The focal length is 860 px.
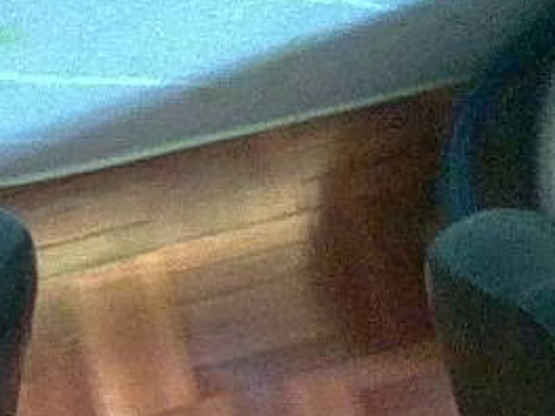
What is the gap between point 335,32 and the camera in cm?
40.5

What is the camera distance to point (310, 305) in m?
0.69

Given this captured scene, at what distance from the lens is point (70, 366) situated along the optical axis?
2.146 ft

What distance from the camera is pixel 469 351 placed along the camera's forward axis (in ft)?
0.32

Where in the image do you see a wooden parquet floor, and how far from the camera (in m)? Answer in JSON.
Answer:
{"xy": [188, 333], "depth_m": 0.671}

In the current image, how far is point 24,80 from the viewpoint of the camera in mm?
339

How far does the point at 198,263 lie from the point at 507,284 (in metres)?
0.60

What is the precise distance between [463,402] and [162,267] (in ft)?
1.91

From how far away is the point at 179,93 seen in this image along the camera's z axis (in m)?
0.45

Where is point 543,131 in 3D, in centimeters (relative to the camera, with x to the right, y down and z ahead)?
(13.5, -4.0, 45.7)

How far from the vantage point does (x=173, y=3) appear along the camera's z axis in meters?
0.30

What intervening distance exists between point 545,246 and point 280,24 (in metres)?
0.29

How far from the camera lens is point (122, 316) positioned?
66.4cm

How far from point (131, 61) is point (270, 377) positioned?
0.38 metres

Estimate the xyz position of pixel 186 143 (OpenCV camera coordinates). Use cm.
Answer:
(-7.2, -5.1, 67.1)
